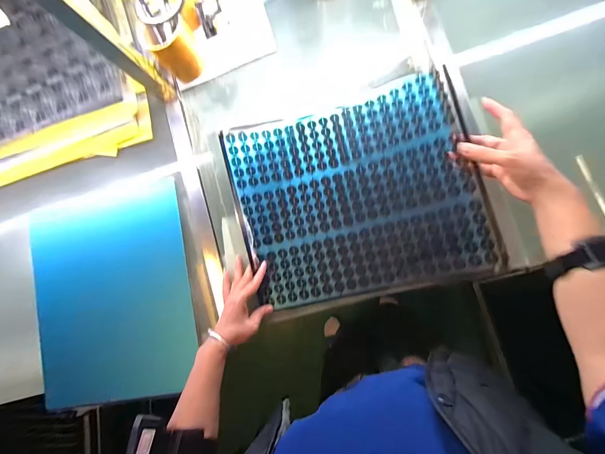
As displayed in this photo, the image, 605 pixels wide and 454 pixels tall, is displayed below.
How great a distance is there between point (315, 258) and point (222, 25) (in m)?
0.504

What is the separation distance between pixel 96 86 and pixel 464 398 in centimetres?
81.9

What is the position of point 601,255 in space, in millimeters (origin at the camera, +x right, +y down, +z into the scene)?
(319, 30, 312)

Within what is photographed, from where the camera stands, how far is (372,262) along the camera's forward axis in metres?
0.504

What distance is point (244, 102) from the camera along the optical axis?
0.594 m

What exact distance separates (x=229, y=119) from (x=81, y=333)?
804 millimetres

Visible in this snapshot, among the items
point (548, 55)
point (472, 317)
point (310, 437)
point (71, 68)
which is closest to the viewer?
point (310, 437)

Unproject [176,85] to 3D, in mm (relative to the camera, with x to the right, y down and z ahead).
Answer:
(-258, -289, 599)

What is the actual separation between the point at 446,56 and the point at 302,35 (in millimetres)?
275

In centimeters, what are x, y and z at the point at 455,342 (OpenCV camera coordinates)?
(61.1, 46.0, 116.7)

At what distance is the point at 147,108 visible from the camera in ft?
1.984

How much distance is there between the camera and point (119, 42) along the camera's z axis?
443 mm

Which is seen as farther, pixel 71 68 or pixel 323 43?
pixel 71 68

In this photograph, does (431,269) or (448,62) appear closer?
(431,269)

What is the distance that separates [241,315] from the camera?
1.595 ft

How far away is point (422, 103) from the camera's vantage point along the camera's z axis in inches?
18.78

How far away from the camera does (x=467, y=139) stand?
0.448 metres

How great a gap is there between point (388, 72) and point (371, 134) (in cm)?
13.7

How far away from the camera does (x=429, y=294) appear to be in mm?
1222

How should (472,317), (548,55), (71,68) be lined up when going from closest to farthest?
(548,55)
(71,68)
(472,317)

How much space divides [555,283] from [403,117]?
31.6 centimetres

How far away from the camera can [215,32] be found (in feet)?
1.948

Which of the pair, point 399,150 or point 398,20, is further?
point 398,20
